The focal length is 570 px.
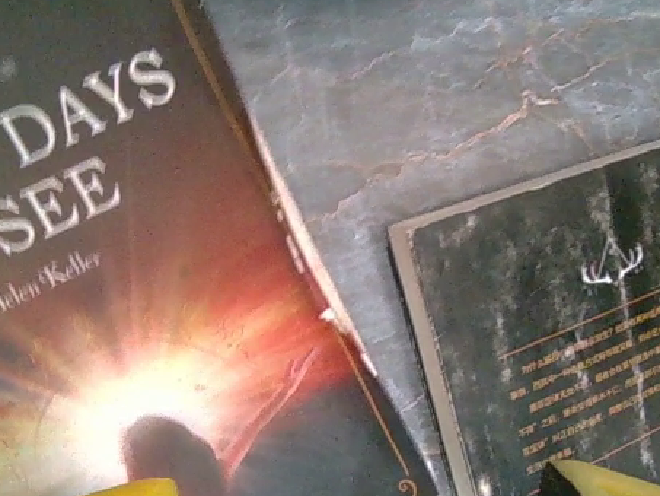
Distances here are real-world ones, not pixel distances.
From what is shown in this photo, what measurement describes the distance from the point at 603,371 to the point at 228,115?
0.16 m

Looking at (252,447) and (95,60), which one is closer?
(95,60)

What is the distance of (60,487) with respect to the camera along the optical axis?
0.16m

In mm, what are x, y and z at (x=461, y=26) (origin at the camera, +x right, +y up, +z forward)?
(44, 75, 196)

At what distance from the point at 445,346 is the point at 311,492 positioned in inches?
2.50

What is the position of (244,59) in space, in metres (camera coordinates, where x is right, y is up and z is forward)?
(-0.026, 0.057, 0.179)

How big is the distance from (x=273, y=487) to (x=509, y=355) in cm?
8.9

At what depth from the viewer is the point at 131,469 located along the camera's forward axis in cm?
16.8

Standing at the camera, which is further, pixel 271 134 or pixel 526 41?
pixel 526 41

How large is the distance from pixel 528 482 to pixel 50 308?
16.7cm

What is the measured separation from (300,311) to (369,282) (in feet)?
0.10

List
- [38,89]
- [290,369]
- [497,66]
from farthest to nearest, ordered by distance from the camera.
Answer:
[497,66] > [290,369] > [38,89]

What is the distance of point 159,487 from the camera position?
86mm

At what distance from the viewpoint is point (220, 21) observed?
177 millimetres

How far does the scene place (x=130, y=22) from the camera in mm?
152

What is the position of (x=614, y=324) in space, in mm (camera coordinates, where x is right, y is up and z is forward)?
(103, -28, 202)

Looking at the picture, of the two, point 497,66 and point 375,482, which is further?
point 497,66

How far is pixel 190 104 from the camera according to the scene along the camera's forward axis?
6.19 inches

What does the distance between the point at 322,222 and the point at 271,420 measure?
0.07m

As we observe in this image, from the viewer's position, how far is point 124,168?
0.16 meters

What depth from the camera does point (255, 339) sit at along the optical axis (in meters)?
0.17

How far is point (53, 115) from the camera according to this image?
15.4 cm

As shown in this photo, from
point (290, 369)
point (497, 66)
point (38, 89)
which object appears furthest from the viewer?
point (497, 66)
